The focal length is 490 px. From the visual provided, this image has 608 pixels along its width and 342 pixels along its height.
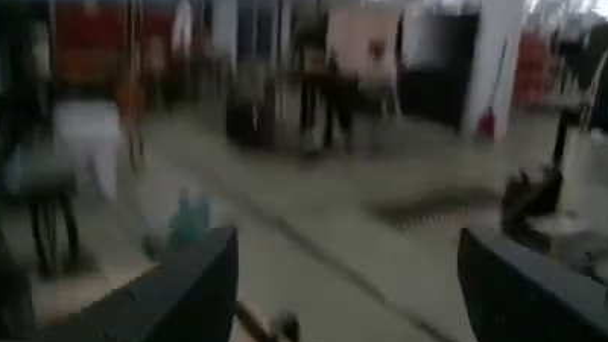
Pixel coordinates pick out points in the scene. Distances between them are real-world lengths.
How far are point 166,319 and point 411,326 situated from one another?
2.65 metres

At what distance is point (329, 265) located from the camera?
3.14 m

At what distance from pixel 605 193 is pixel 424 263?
1.75 m

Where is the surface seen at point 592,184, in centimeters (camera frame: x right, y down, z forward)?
(235.4, 11.1, 399.7)

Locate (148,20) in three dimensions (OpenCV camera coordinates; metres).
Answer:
(-1.656, -1.601, 5.211)

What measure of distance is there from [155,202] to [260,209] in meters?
0.87

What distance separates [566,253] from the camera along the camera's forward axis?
329.6 cm

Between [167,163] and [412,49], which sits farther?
[412,49]

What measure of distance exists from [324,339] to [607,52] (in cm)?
240.0

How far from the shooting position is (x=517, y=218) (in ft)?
12.38

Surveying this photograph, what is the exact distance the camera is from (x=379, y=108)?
19.080 ft

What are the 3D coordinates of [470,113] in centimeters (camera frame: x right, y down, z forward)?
(192.5, -66.9, 568.3)

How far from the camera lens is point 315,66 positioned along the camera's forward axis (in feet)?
18.42

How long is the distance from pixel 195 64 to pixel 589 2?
417.0cm

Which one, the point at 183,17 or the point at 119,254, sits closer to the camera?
the point at 119,254

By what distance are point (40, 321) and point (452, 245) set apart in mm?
3158

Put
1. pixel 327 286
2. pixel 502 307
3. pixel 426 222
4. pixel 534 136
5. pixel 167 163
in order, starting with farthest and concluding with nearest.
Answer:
1. pixel 534 136
2. pixel 167 163
3. pixel 426 222
4. pixel 327 286
5. pixel 502 307

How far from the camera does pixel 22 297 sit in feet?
2.56

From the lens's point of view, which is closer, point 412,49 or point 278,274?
point 278,274

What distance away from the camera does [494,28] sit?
211.81 inches

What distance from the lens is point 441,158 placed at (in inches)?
231.94

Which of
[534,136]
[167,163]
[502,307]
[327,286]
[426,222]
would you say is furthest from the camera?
[534,136]

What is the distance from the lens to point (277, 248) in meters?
3.36
